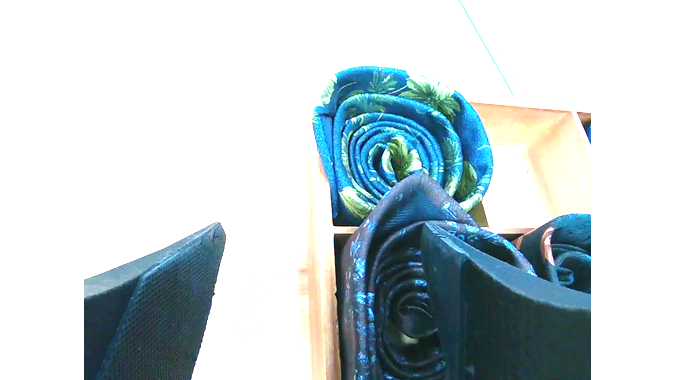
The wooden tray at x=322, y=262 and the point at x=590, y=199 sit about 171 mm from each other.
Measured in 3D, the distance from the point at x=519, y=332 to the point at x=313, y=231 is 117 mm.
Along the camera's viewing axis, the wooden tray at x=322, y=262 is 148 mm out.
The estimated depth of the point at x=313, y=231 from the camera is 175 mm.
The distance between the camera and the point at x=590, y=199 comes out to 204 mm.
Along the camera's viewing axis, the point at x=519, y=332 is 70 mm out.
